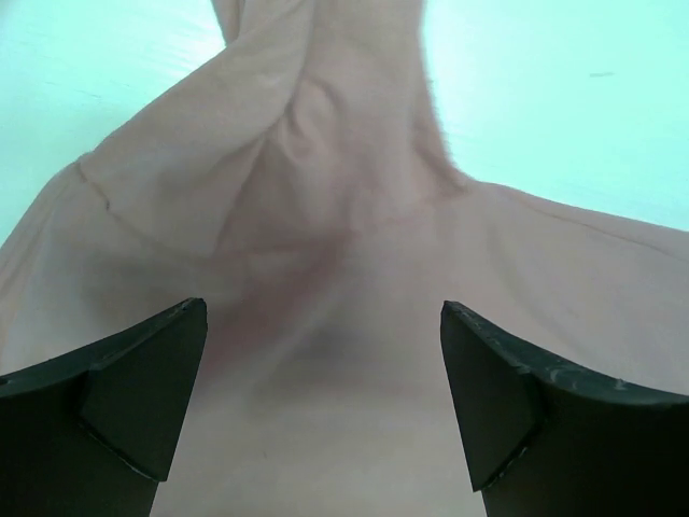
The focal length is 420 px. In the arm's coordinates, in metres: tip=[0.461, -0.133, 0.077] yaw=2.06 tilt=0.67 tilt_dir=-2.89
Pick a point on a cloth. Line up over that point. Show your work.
Cloth: at (285, 191)
Where the gripper would land: (302, 266)
Gap right in the picture ≈ -0.007 m
Gap up in the picture ≈ 0.038 m
Picture right, in the arm's axes = (cos(yaw), sin(yaw)) = (cos(2.06), sin(2.06)) = (-0.470, 0.883)
Picture up, in the arm's axes = (-sin(yaw), cos(yaw)) = (-0.883, -0.470)
Move = gap right * picture right + gap up * picture up = -0.007 * (-0.470, 0.883) + 0.038 * (-0.883, -0.470) = (-0.030, -0.024) m
New position = tip + move = (0.461, -0.133) + (-0.030, -0.024) = (0.431, -0.157) m
Length of the move = sqrt((-0.030)^2 + (-0.024)^2) = 0.038 m
Lined up before moving (within 0.02 m)? 0.038 >= 0.02, so no
